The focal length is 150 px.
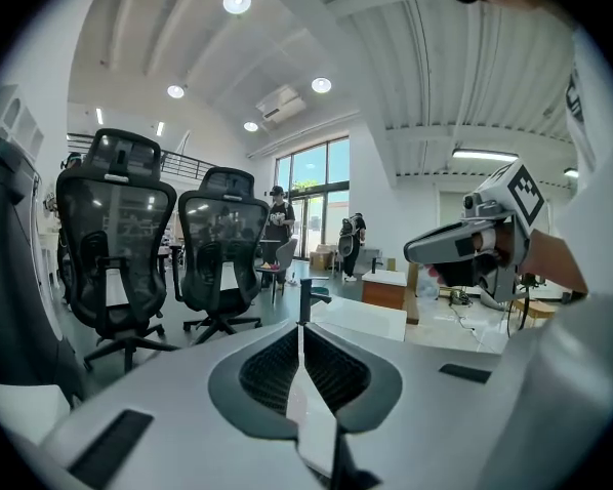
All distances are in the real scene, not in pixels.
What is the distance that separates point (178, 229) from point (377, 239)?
19.400 ft

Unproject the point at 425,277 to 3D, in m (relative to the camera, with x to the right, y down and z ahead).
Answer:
(2.540, 0.684, 2.782)

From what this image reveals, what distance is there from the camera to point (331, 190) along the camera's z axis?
4.764 meters

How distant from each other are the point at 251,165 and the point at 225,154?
131.6 cm

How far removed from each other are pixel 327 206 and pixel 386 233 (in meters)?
2.049

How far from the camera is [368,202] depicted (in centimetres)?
395.7

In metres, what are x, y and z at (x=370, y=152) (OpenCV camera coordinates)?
(1.828, -2.656, 3.855)

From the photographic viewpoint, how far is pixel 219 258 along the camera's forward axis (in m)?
0.786

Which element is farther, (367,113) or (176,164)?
(176,164)

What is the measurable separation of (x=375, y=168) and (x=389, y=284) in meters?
3.741

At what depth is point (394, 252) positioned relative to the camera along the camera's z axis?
3625mm

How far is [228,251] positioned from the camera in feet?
2.794

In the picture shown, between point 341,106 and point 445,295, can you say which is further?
point 341,106

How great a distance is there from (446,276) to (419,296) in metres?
3.664

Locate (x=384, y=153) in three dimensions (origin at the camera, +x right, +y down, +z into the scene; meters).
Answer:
(1.338, -1.571, 2.256)

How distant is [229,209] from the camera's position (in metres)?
0.768

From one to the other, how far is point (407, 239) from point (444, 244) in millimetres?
4099

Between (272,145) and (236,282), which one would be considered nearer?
(236,282)

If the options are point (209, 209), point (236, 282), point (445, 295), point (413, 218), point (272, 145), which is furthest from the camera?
point (272, 145)

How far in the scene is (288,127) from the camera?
4845mm

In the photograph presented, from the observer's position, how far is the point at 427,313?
6.836 ft

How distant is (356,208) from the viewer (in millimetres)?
4139

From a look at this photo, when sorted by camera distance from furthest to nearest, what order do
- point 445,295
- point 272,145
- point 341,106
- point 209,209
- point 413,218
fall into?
point 272,145
point 341,106
point 413,218
point 445,295
point 209,209
